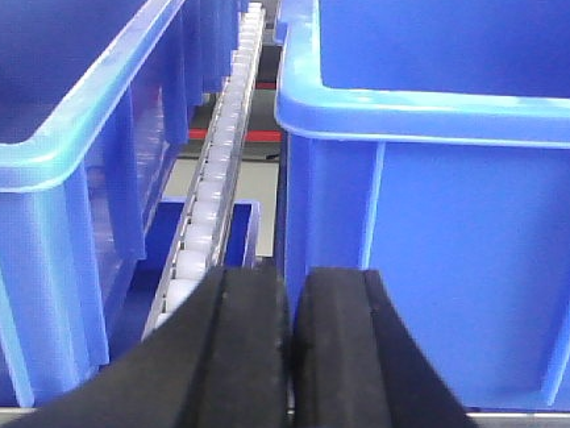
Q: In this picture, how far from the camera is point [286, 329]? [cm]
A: The camera is 10.0 cm from point [286, 329].
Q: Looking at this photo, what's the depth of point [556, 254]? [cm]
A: It's roughly 29.1 cm from the lens.
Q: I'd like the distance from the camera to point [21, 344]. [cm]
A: Looks like 31.4 cm.
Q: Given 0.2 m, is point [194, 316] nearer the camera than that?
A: Yes.
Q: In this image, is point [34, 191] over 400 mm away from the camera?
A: No.
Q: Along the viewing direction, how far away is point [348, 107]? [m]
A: 0.242 m from the camera.
